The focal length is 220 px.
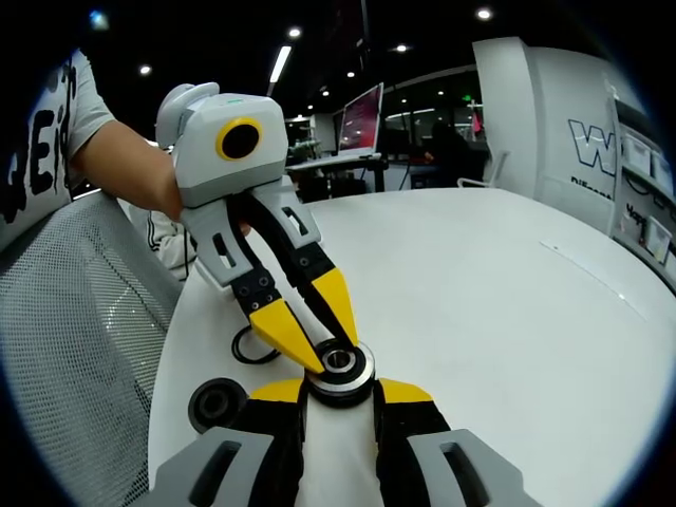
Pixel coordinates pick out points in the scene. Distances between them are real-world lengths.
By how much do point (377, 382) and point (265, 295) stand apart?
7.9cm

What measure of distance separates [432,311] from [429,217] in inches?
11.08

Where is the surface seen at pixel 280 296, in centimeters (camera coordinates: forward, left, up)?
(11.7, 3.3, -1.5)

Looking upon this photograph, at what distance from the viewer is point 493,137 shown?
55.62 inches

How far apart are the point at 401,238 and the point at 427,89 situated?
152.77 inches

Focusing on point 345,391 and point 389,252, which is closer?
point 345,391

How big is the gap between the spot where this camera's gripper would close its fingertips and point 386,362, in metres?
0.031

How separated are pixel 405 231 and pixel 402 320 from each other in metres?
0.203

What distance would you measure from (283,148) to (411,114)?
407.1cm

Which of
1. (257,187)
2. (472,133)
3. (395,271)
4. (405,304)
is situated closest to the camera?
(257,187)

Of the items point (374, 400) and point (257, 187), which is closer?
point (374, 400)

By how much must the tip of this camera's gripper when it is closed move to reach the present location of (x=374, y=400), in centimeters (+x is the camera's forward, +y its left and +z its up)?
(-1.5, -1.5, -1.4)

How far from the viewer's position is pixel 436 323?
0.550 feet

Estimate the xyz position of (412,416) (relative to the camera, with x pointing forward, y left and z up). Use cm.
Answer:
(7.0, -2.8, -5.8)

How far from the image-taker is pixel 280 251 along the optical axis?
0.144 meters

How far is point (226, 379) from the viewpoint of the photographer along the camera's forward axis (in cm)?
11.4

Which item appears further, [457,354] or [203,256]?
[457,354]

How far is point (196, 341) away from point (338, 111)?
5.053 meters

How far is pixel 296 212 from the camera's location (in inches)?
5.57

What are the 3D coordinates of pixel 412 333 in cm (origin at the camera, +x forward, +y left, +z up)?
(16.2, -5.5, -5.0)

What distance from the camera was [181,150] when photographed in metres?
0.079

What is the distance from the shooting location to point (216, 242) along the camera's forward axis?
116 mm

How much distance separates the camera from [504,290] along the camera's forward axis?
0.192 metres

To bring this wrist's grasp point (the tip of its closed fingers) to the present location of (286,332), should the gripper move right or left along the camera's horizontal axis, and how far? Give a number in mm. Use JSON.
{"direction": "left", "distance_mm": 33}

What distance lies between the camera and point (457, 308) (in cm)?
17.9

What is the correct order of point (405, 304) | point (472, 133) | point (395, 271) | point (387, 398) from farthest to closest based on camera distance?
point (472, 133) > point (395, 271) > point (405, 304) > point (387, 398)

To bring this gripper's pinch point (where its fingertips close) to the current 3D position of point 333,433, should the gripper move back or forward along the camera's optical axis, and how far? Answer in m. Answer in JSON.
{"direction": "back", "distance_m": 0.027}
